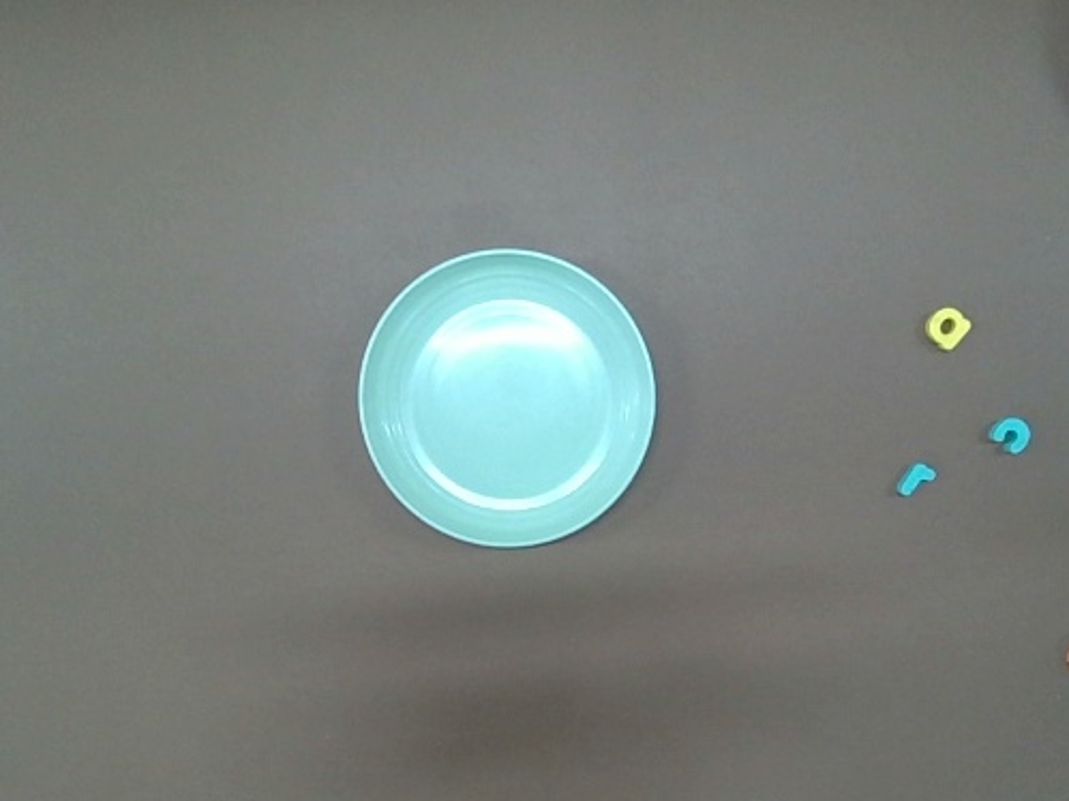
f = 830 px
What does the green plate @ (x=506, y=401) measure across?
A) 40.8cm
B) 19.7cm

B

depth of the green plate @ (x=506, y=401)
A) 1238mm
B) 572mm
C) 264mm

B

